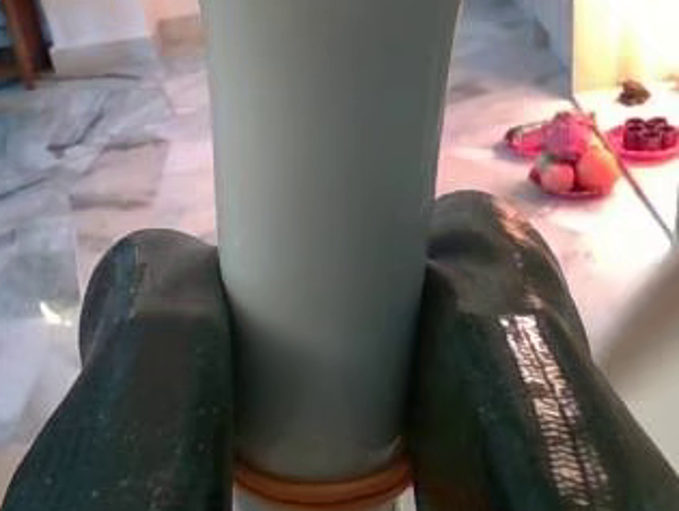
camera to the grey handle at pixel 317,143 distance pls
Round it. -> Somewhere near 0.07 metres.
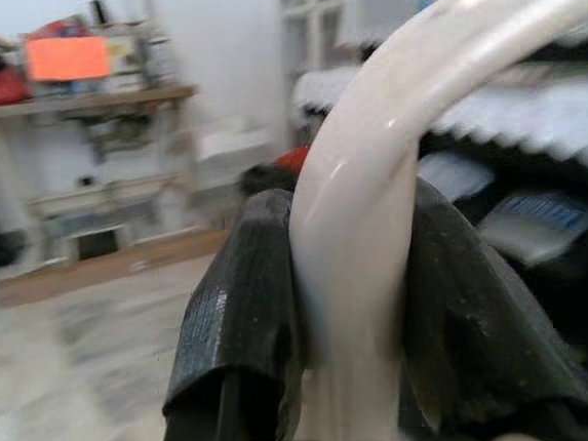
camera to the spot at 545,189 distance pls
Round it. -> Somewhere near 0.91 metres.
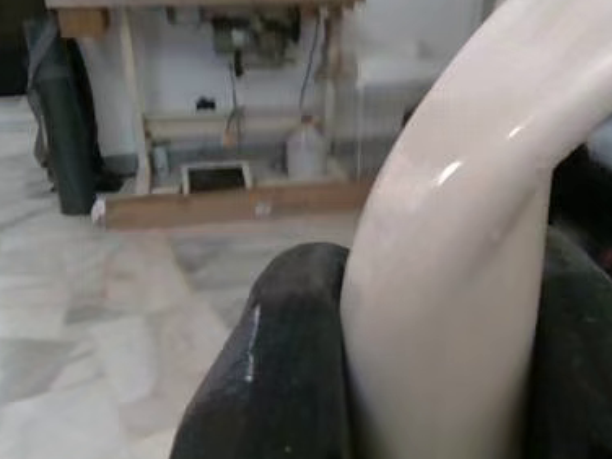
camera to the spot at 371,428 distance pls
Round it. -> Somewhere near 0.07 metres.
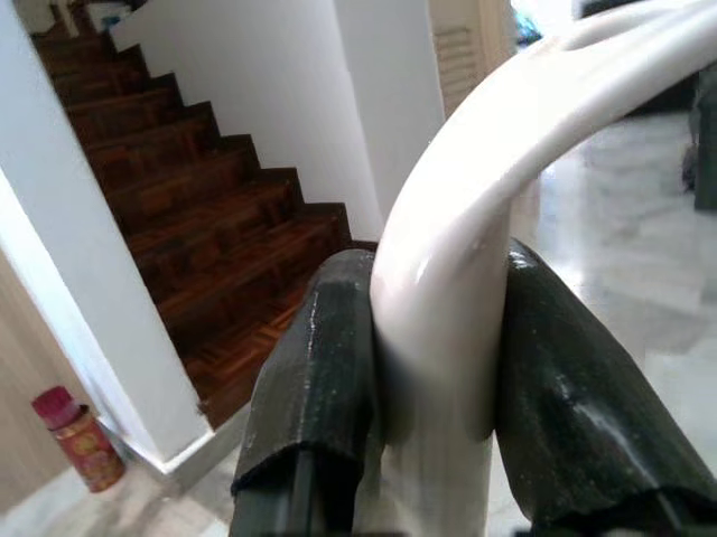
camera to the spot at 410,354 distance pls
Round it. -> Somewhere near 0.07 metres.
